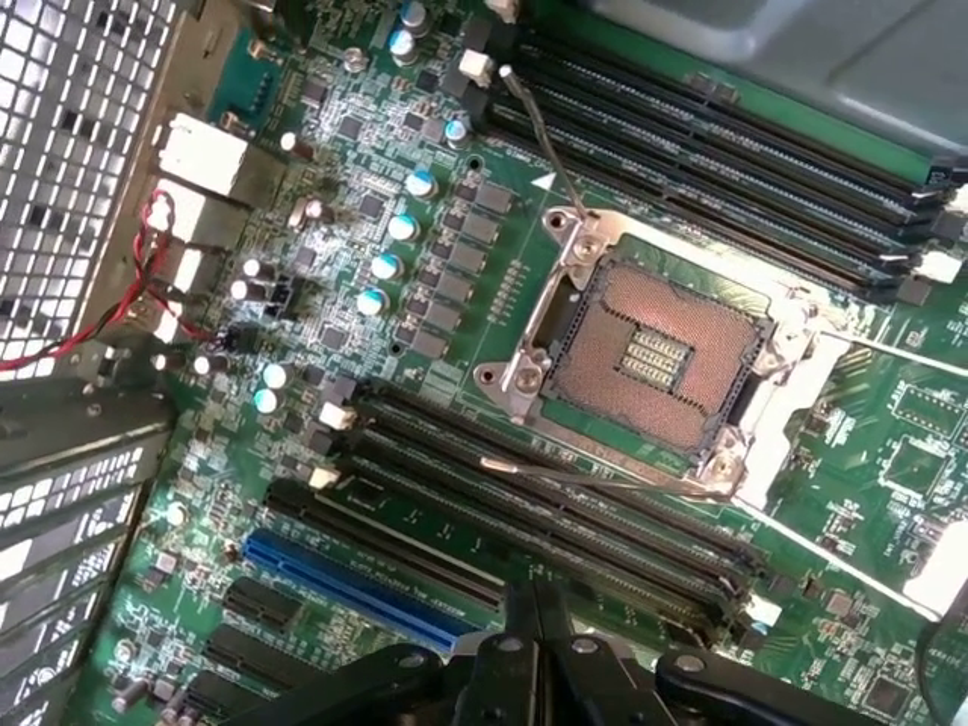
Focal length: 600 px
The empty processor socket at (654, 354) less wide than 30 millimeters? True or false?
False.
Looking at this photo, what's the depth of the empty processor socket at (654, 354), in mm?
Estimated at 196 millimeters.
